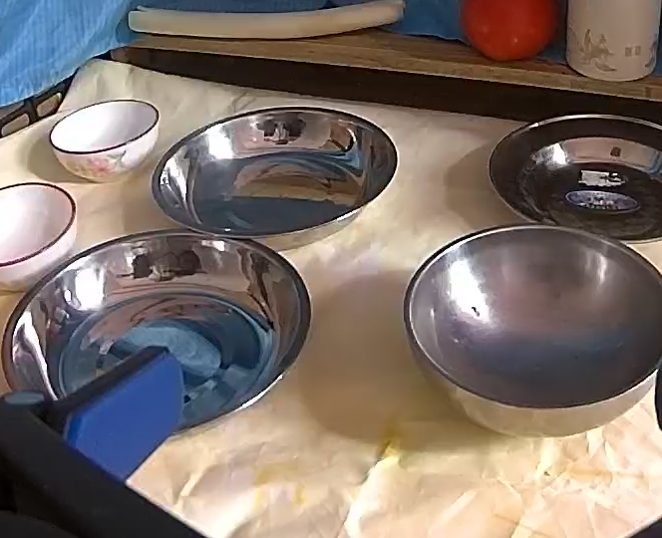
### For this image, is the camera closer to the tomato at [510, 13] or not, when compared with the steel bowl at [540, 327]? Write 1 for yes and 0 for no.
0

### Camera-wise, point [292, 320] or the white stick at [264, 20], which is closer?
Point [292, 320] is in front.

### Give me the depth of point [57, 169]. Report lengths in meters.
It's 0.556 m away.

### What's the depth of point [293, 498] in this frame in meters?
I'd estimate 0.307 m.

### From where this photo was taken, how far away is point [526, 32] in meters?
It's about 0.483 m away.

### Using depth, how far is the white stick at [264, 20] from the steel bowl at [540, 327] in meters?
About 0.347 m apart.

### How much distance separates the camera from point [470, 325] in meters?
About 0.364 m.

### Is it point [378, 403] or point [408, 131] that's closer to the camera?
Should be point [378, 403].

